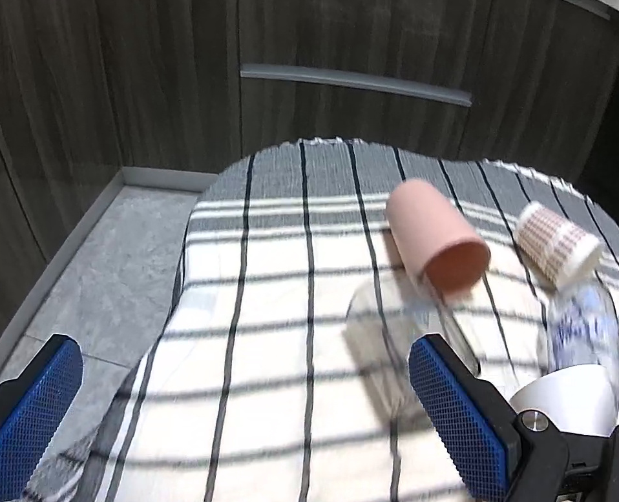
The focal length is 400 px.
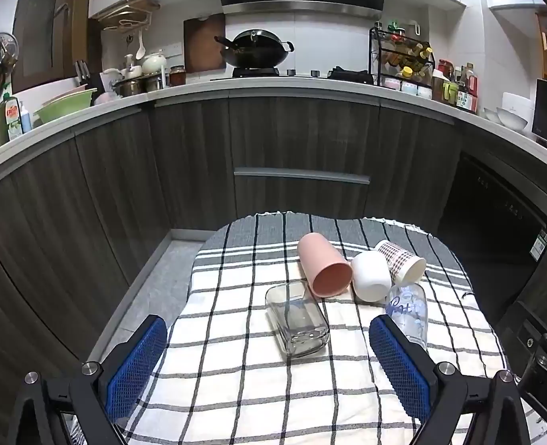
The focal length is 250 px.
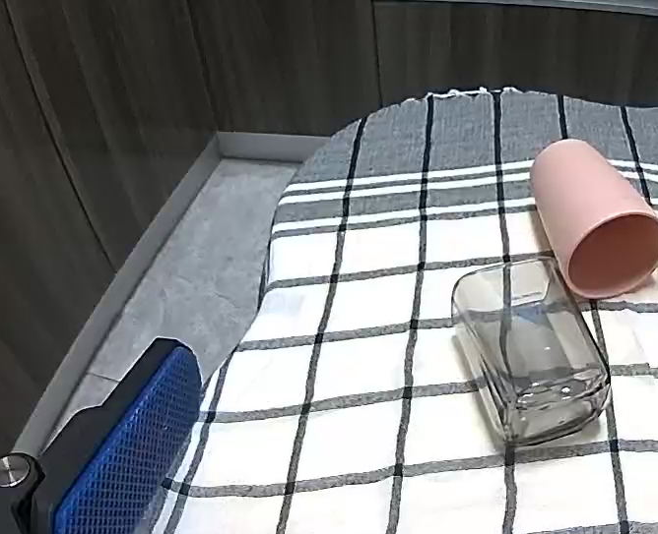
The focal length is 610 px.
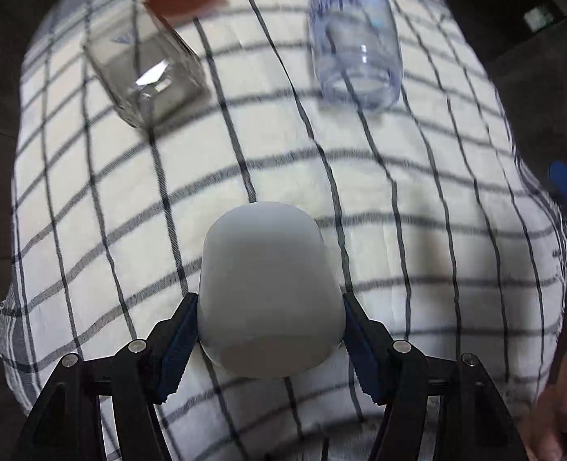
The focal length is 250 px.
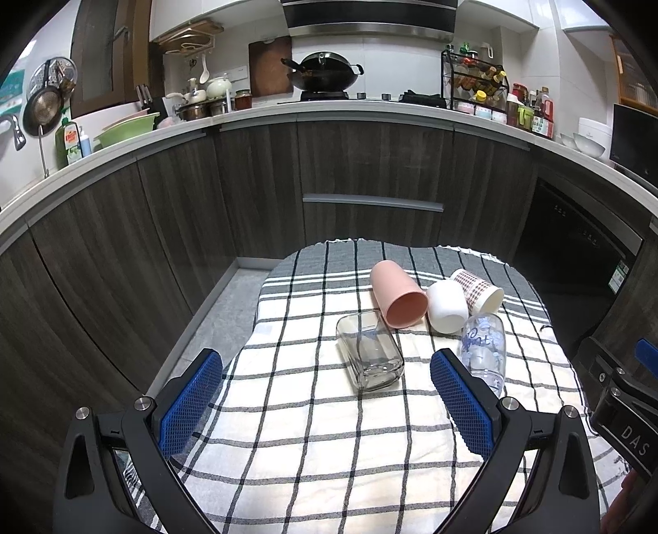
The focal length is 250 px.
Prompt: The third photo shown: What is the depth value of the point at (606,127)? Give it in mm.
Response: Depth: 509 mm.

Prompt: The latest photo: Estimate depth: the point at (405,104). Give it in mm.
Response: That's 702 mm.

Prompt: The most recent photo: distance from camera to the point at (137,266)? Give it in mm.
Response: The camera is 618 mm from the point at (137,266).

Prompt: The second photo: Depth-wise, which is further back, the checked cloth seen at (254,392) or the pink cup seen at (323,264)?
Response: The pink cup sits farther back.

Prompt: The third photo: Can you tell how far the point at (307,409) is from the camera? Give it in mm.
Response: 360 mm or so.

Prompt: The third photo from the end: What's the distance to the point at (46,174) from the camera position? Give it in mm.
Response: It's roughly 842 mm from the lens.

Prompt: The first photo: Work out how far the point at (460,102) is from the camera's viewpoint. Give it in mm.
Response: Somewhere near 907 mm.

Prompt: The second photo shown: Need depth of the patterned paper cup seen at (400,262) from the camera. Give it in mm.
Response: Estimated at 381 mm.

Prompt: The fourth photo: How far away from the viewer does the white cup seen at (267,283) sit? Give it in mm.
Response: Estimated at 93 mm.

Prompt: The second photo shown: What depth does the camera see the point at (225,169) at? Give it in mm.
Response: It's roughly 1058 mm from the lens.

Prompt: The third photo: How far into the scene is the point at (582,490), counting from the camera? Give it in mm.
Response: It's about 291 mm away.

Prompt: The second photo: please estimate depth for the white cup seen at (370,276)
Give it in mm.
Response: Its depth is about 357 mm.

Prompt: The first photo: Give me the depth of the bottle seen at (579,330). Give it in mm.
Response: Approximately 259 mm.

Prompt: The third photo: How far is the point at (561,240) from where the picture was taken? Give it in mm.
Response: About 363 mm.

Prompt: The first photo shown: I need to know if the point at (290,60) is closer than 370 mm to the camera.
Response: no

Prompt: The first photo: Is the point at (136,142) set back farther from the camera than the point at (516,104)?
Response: yes

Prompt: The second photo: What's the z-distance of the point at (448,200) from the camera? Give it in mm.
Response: About 929 mm from the camera.

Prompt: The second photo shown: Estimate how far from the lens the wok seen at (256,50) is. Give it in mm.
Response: About 901 mm from the camera.

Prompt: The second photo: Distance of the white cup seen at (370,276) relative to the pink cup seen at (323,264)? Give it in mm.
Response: Roughly 80 mm in a straight line.

